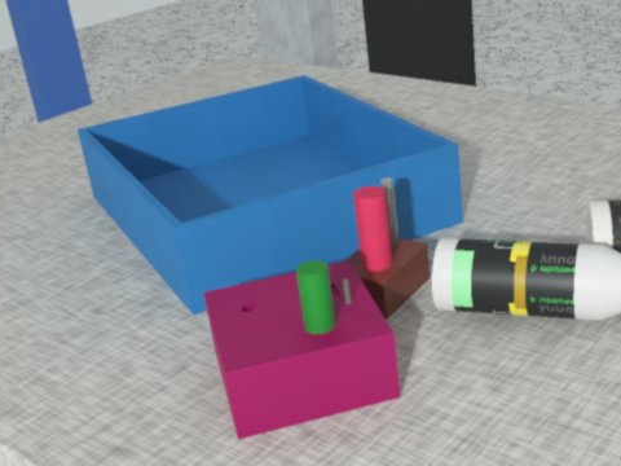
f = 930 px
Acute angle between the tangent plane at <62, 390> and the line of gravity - 90°
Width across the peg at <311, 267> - 21 millimeters
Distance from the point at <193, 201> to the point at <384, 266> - 319 millimeters
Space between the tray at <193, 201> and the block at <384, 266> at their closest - 30 millimeters
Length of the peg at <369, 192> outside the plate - 63 millimeters
